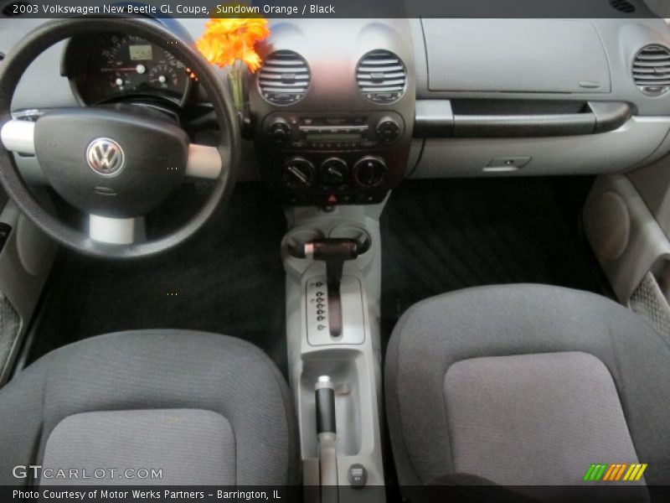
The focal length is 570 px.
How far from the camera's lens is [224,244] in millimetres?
1643

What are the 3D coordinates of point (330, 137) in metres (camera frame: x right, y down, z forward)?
(-0.01, -0.19, 0.96)

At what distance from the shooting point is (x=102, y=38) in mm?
896

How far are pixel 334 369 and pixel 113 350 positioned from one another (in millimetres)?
443

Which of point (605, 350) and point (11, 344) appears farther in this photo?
point (11, 344)

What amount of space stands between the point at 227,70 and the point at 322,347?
54 centimetres

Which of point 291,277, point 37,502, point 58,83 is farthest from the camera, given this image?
point 291,277

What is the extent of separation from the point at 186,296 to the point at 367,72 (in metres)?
0.88

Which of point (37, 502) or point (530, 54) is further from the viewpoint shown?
point (530, 54)

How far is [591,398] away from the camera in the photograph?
938 mm

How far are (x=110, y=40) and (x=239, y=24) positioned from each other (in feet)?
0.81

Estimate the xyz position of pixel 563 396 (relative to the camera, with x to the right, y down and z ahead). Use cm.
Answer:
(38, 24, 94)

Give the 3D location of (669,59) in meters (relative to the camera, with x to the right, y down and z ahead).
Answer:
(0.62, -0.35, 1.05)

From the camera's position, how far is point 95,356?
949 millimetres

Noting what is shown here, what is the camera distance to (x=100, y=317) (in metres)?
1.51

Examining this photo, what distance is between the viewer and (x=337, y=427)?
1.12 metres

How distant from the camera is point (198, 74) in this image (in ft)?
2.36

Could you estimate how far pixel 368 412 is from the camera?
1.08m

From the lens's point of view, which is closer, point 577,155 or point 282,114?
point 282,114

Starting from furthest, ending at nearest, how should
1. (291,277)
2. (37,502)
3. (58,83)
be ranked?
1. (291,277)
2. (58,83)
3. (37,502)

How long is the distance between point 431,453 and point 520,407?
168 millimetres

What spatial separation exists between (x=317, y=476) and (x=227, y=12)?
782 millimetres

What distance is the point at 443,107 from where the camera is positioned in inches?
40.5
